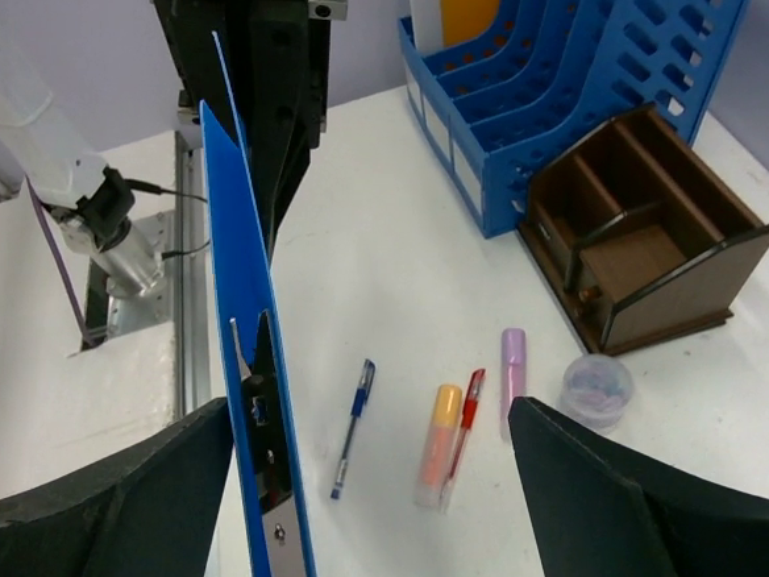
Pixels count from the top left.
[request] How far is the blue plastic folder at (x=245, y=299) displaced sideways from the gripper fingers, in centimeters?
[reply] 3.3 centimeters to the left
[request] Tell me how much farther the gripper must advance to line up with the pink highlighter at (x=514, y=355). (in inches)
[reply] 9.3 inches
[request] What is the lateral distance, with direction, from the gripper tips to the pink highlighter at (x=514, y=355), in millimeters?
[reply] 139 millimeters to the right
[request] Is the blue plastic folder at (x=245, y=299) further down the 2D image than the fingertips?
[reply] No
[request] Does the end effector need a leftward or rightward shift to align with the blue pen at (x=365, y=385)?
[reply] Left
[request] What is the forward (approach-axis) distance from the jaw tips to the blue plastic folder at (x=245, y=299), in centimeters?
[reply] 1.4 centimeters
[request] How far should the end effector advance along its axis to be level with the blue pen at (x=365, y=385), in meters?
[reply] 0.229 meters
